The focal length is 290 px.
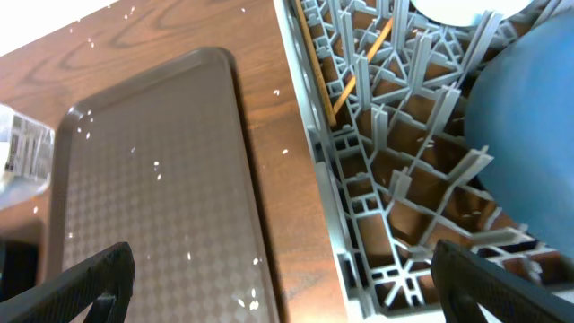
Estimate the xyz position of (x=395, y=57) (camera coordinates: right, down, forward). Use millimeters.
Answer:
(121, -112, 318)

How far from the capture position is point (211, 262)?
322 mm

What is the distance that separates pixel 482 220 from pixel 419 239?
0.183 feet

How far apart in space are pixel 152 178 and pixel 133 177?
1.30 inches

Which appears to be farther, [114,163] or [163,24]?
[163,24]

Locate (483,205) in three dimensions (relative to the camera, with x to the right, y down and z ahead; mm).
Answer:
(177, 40, 256)

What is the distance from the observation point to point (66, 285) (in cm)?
6.6

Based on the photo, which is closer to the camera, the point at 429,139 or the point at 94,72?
the point at 429,139

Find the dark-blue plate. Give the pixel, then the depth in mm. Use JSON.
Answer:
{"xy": [529, 117], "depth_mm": 188}

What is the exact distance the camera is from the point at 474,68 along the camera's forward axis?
0.279m

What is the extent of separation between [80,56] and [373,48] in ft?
1.671

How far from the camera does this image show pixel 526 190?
184 millimetres

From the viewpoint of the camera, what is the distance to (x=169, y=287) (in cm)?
32.6

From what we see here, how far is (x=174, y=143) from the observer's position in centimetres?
38.8

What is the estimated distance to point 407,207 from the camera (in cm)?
27.7

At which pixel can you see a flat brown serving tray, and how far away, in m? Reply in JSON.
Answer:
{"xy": [153, 180], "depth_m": 0.378}

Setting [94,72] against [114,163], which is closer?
[114,163]

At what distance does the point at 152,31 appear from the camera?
0.479 m

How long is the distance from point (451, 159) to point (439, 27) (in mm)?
145
